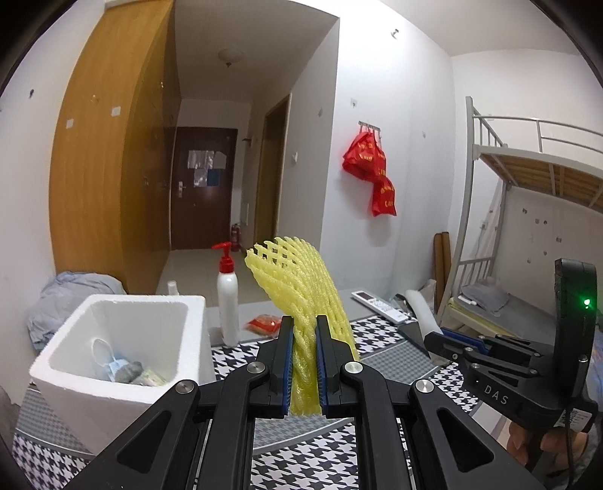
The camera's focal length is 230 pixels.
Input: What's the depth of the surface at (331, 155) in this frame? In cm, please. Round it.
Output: About 137cm
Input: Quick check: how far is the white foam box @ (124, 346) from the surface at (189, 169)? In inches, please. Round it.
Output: About 147in
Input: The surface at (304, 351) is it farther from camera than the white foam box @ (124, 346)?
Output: No
